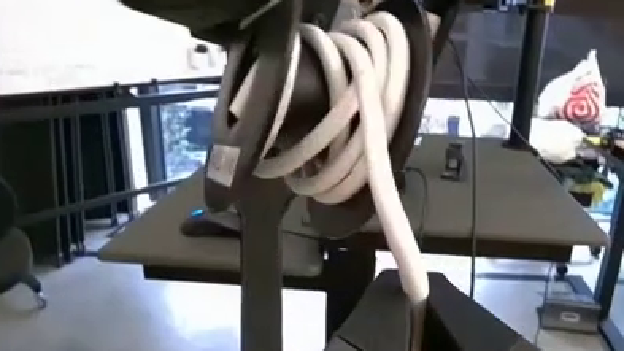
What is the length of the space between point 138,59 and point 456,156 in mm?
2118

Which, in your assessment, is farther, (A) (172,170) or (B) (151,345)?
(A) (172,170)

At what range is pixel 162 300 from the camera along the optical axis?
2334 mm

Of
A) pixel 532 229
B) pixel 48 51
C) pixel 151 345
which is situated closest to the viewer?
pixel 532 229

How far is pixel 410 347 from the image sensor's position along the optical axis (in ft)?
0.251

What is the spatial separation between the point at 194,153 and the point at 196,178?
216.9cm

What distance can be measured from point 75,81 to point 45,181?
0.499 meters

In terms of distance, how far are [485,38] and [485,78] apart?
229 mm

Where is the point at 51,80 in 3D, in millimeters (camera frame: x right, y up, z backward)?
(-1145, 418, -2412)

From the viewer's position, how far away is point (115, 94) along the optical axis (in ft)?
8.801

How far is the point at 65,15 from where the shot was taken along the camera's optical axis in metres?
2.398

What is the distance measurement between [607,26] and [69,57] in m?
2.808

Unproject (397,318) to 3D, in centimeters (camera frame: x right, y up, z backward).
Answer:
(1.4, -2.3, -7.9)

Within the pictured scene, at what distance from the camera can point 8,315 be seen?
2260 millimetres

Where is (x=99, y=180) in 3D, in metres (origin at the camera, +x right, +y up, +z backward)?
(-1.124, -0.030, -2.854)

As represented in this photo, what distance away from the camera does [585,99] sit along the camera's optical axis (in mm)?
2681

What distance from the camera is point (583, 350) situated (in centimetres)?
198.7

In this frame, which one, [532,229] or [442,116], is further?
[442,116]

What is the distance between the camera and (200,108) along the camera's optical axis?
3.199 metres

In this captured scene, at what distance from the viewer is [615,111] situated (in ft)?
9.483

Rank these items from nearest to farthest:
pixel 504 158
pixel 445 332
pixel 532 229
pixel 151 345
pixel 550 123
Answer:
1. pixel 445 332
2. pixel 532 229
3. pixel 504 158
4. pixel 151 345
5. pixel 550 123

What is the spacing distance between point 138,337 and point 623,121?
2.794 metres

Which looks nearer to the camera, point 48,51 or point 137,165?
point 48,51
